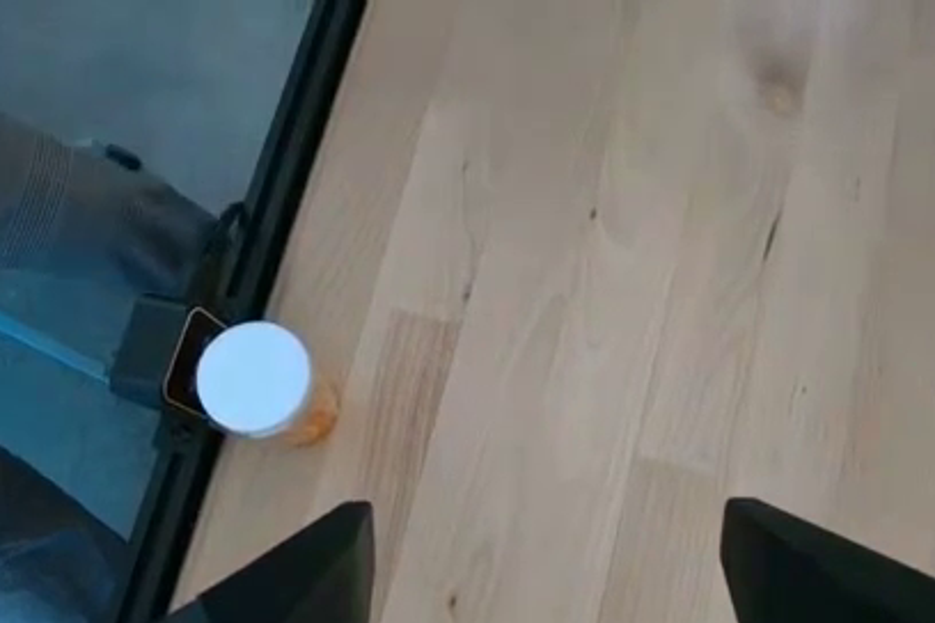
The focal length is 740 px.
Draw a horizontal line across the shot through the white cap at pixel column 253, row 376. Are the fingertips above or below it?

below

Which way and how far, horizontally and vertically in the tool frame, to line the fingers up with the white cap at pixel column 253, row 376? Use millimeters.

left by 106 millimeters, down by 38 millimeters

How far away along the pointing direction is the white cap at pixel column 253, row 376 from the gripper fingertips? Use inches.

7.2 inches

